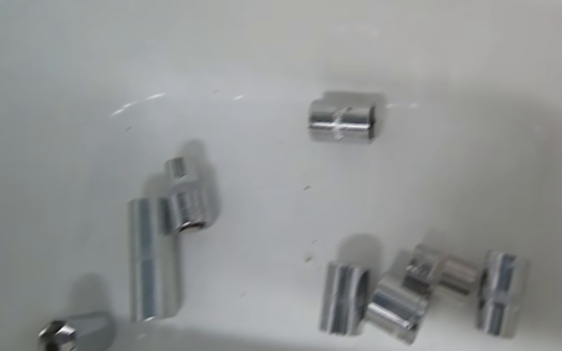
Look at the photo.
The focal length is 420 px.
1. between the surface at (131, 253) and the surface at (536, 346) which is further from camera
The surface at (131, 253), by depth.
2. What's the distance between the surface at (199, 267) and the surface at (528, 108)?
That's roughly 15.3 cm.
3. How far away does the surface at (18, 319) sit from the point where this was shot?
Looks like 20.3 cm.
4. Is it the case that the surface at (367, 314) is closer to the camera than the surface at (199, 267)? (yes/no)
Yes.
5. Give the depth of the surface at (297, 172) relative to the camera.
Approximately 19.0 cm.
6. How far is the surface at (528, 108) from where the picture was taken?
14.9 cm, roughly.
